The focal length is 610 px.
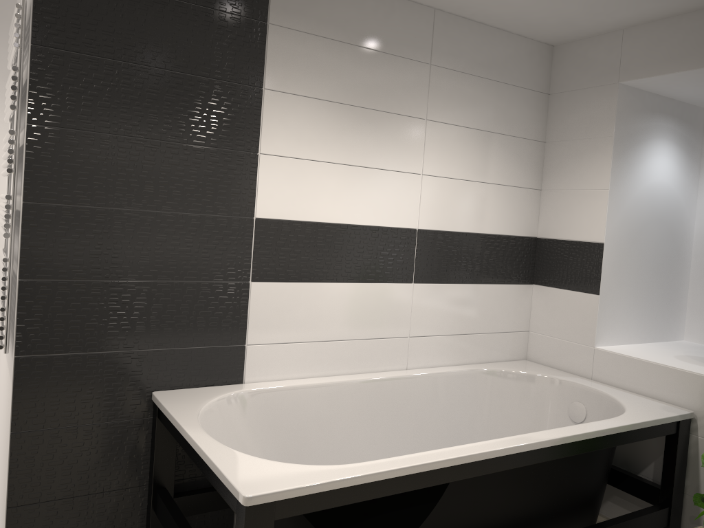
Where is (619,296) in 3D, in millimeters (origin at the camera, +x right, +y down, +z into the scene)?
(1456, 287, 3321)

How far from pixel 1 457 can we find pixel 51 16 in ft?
6.06

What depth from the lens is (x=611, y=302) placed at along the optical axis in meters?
3.29

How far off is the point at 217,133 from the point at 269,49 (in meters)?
0.44

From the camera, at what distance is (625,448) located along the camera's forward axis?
3.07 meters

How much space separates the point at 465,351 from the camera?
11.0 ft

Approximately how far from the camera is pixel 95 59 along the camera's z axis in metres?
2.27

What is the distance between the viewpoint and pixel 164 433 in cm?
244

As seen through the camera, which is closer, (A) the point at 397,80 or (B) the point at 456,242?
(A) the point at 397,80

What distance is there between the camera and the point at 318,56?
2759mm

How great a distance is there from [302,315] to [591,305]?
5.19 feet

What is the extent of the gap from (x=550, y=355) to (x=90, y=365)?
7.98 feet

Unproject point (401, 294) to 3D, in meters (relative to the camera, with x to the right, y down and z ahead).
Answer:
(0.25, 0.26, 3.11)

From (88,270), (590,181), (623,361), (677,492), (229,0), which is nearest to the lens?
(88,270)

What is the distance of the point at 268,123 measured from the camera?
2654 mm

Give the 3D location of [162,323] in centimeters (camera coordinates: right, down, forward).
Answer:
(-77, 32, 248)

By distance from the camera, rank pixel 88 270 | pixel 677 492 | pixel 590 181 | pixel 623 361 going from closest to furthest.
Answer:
pixel 88 270 < pixel 677 492 < pixel 623 361 < pixel 590 181

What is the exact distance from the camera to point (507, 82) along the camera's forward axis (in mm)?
3383

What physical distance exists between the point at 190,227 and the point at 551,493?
1.82 meters

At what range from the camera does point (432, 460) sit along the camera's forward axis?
6.44ft

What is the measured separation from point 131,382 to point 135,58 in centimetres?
127

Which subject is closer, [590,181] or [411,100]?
[411,100]

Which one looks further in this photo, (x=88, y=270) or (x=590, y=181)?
(x=590, y=181)
